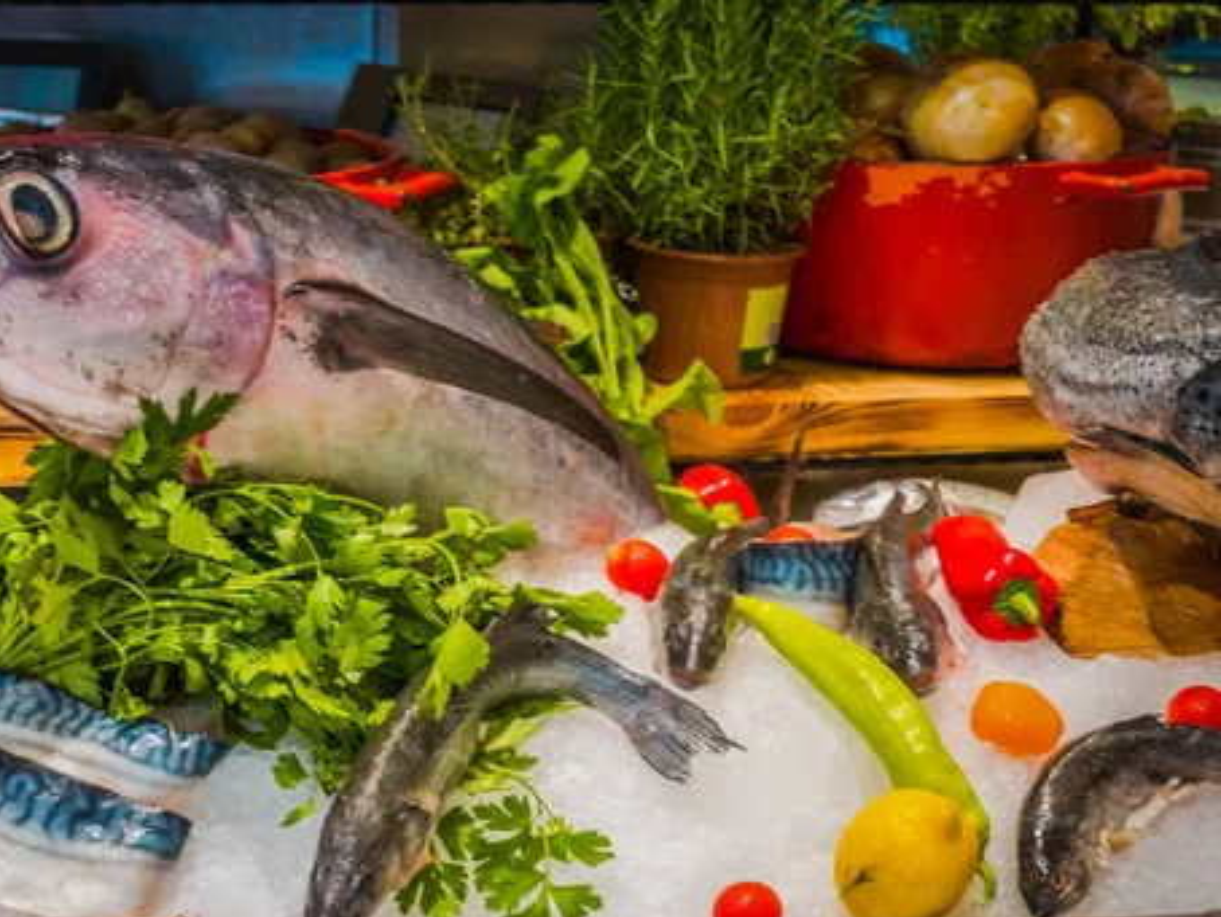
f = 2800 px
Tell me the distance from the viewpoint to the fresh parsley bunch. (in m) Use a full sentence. The depth of the fresh parsley bunch is 1.36 m.
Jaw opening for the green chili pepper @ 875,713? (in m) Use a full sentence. A grasp on the green chili pepper @ 875,713 requires a jaw opening of about 0.03 m.
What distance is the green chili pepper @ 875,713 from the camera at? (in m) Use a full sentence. Relative to the camera, the green chili pepper @ 875,713 sits at a depth of 1.37 m.
